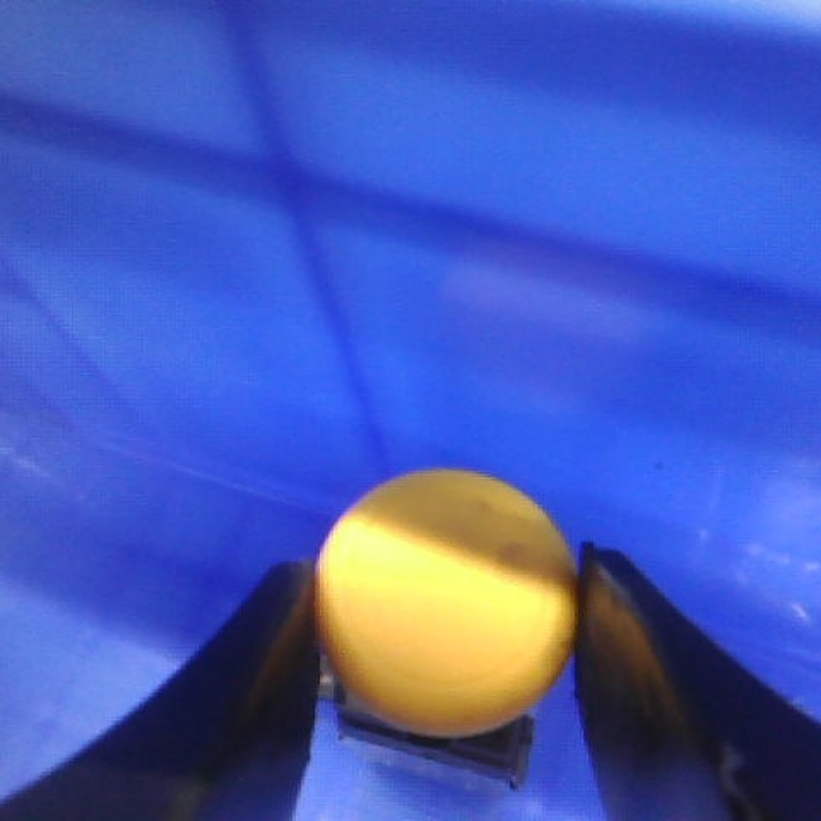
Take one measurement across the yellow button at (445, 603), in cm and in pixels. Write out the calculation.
Physical span ≈ 3.6 cm
Edges: (445, 469), (445, 738)
Span in the image = 738 − 469 = 269 px
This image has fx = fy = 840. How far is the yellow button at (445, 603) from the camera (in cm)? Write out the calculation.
Distance = focal length × physical span ÷ span in the image = 840 × 3.6 ÷ 269 = 11.2 cm
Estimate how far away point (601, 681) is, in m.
0.102
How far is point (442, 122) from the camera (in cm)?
7.7
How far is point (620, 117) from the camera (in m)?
0.070
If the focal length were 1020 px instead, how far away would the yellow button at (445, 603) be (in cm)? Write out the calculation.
Distance = focal length × physical span ÷ span in the image = 1020 × 3.6 ÷ 269 = 13.7 cm
